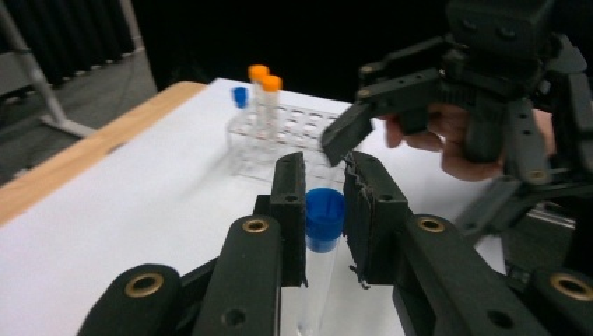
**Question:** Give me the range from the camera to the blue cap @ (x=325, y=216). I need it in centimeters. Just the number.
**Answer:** 8.8

